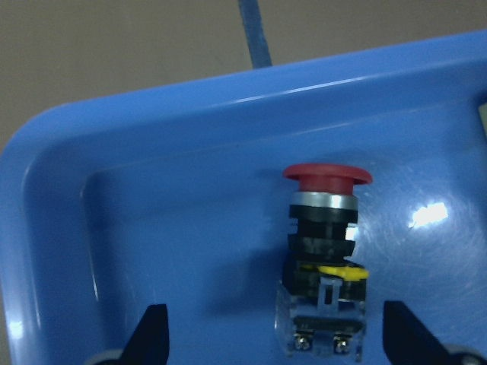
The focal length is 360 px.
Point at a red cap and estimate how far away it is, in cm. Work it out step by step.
Position in the image: (323, 178)
Opposite edges: (283, 174), (371, 182)
Apparent size = sqrt((371 - 283)**2 + (182 - 174)**2) = 88 px
True size ~ 4.1 cm
Depth = focal length * true size / apparent size = 360 * 4.1 / 88 = 16.8 cm
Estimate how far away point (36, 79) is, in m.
0.19
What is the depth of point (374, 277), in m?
0.19
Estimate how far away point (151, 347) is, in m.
0.11
